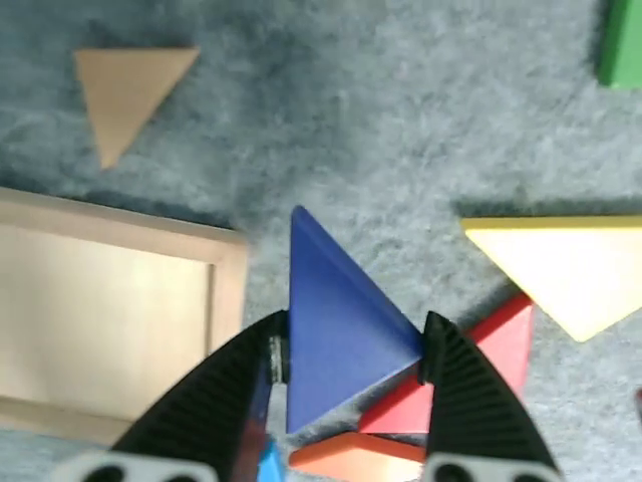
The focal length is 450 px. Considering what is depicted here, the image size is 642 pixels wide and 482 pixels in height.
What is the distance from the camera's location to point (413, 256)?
0.165 meters

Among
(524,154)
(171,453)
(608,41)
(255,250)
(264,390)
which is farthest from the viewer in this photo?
(255,250)

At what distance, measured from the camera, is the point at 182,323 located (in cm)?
18.2

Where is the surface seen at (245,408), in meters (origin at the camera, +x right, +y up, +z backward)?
(-0.017, -0.033, -0.089)

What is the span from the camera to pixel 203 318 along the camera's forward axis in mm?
181

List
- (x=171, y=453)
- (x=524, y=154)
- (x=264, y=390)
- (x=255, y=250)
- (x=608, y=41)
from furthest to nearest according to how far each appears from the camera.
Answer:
(x=255, y=250)
(x=524, y=154)
(x=608, y=41)
(x=264, y=390)
(x=171, y=453)

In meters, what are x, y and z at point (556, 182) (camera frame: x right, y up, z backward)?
(0.074, 0.019, -0.149)

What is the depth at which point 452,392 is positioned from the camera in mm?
93

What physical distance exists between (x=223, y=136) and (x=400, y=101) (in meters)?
0.057

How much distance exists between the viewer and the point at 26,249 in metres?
0.168

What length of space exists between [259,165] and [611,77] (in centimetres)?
10.6

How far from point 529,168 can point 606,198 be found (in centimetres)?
2.9

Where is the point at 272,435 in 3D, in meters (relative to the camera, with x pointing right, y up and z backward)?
(-0.029, -0.092, -0.216)

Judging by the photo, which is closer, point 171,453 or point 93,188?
point 171,453

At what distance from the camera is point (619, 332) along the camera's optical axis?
0.584 ft

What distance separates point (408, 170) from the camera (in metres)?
0.149

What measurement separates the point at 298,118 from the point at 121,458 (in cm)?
10.4

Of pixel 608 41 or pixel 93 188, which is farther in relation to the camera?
pixel 93 188

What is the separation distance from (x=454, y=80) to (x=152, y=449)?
0.121m

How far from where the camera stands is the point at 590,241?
0.149 m

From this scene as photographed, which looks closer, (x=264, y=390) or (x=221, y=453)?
(x=221, y=453)

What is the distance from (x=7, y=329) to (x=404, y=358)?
0.171 metres

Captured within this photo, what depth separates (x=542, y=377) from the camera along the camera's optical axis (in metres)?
0.191
